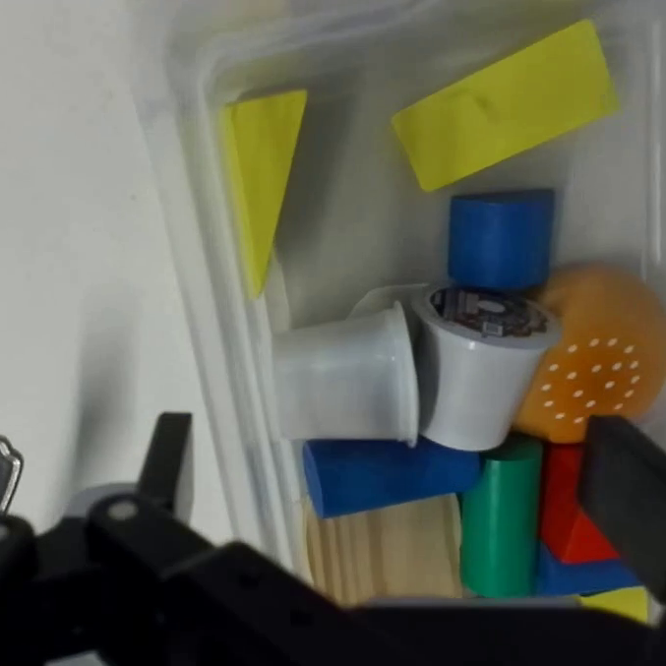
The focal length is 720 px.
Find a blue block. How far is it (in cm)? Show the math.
Location: (367, 475)
Edge pixels: (390, 441), (393, 504)
Apparent size = √((393 − 390)² + (504 − 441)²) = 63 px
Physical size ≈ 2.3 cm
Depth = focal length × physical size ÷ apparent size = 720 × 2.3 ÷ 63 = 26.3 cm
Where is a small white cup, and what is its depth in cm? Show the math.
Location: (345, 377)
Edge pixels: (275, 381), (415, 373)
Apparent size = √((415 − 275)² + (381 − 373)²) = 140 px
Physical size ≈ 4.7 cm
Depth = focal length × physical size ÷ apparent size = 720 × 4.7 ÷ 140 = 24.2 cm
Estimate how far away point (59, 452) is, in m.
0.282
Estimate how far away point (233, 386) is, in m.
0.278
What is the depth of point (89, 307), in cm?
26.3
